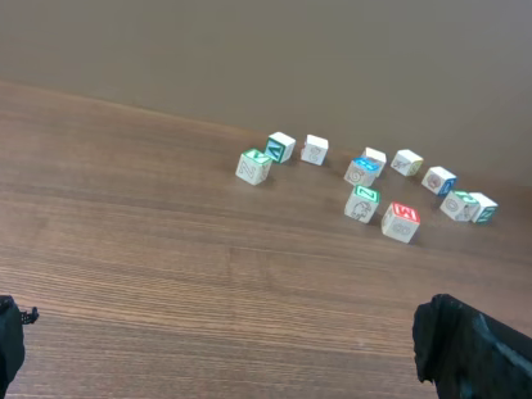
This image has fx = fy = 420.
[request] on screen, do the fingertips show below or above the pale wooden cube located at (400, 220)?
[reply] Below.
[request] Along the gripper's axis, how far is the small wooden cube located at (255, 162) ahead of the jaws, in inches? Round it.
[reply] Roughly 15 in.
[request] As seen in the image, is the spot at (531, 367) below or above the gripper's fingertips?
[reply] Below.
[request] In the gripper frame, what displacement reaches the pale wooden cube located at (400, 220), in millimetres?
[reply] 195 mm to the right / 182 mm down / 325 mm forward.
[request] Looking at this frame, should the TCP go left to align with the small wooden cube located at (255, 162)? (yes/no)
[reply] No.
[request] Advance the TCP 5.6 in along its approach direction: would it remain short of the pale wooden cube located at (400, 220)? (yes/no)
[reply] Yes.
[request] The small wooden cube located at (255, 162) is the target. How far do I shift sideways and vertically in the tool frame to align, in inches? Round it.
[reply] 1 in to the right / 5 in down.
